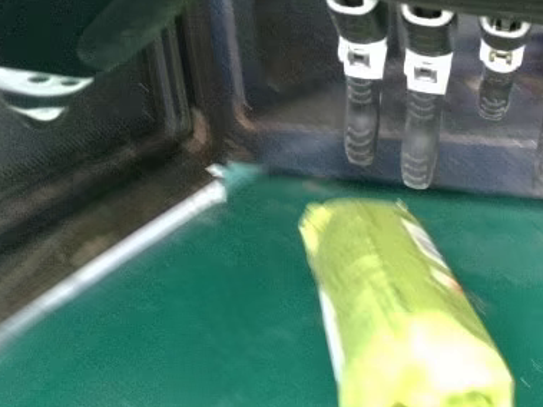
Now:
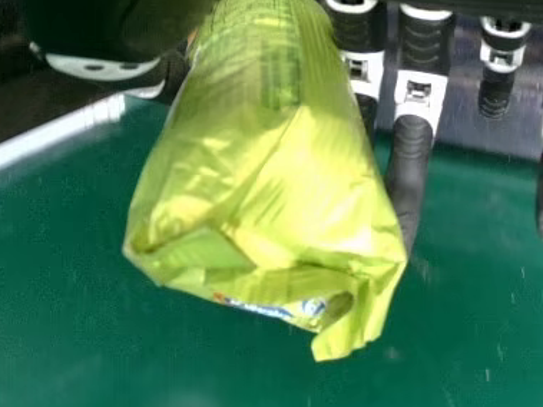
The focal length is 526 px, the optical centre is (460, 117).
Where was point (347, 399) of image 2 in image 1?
hidden
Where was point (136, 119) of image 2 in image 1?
[240, 200]
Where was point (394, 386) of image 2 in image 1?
hidden
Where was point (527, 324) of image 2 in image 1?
out of view
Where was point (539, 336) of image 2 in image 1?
out of view
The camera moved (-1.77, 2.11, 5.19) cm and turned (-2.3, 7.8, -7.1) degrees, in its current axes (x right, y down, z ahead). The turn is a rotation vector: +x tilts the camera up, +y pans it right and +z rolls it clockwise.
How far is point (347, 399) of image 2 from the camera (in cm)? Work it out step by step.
Same point in image 1: hidden, so can't triangulate
Depth by eye ≈ 12.6 cm
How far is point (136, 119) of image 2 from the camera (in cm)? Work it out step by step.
Same point in image 1: (240, 200)
Lens distortion: too large to triangulate
Depth by eye ≈ 27.5 cm
